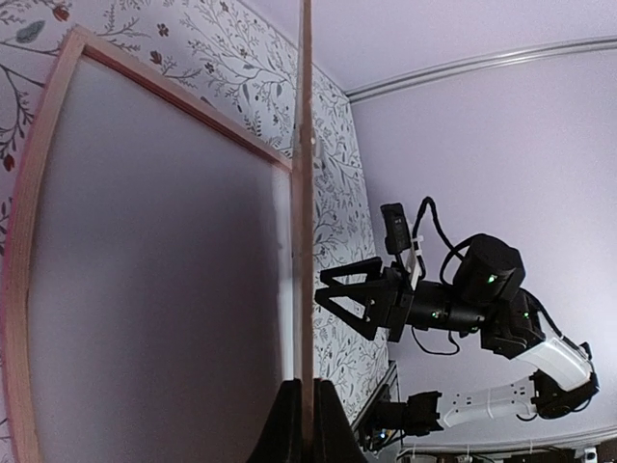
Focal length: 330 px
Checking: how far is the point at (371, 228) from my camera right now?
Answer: 78.2 cm.
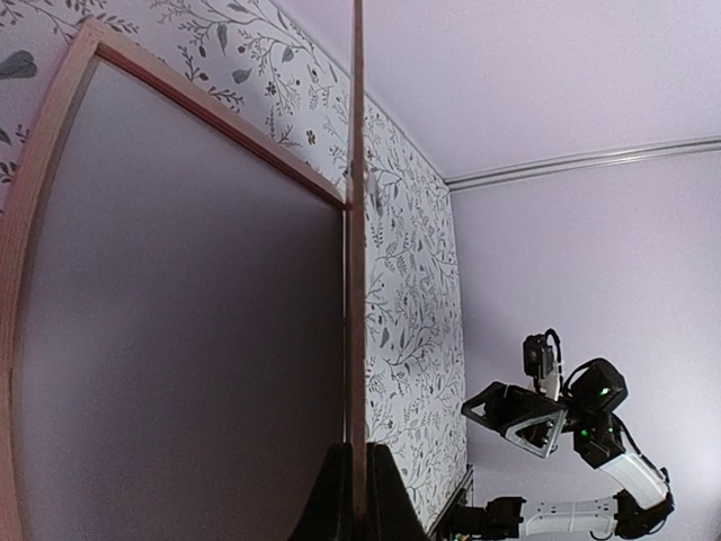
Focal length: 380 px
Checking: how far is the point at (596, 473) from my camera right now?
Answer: 70.3 cm.
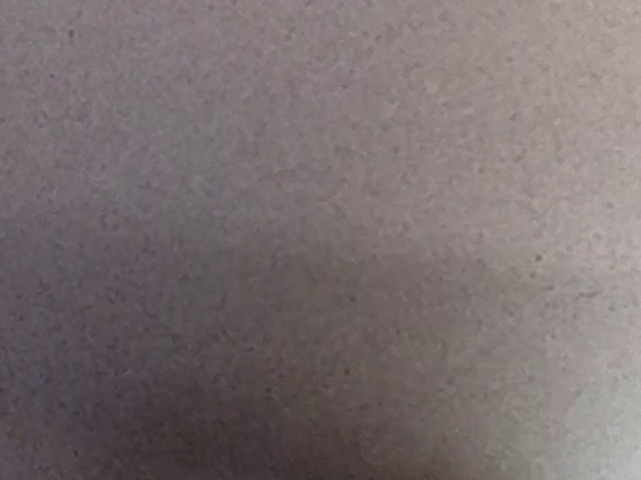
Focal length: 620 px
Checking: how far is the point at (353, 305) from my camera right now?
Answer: 9.9 cm.
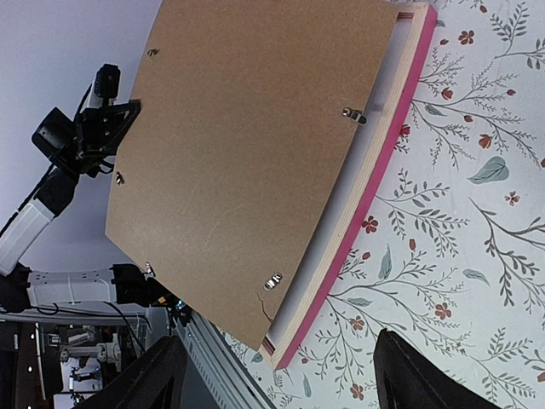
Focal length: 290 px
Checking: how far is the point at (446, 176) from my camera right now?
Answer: 20.6 cm.
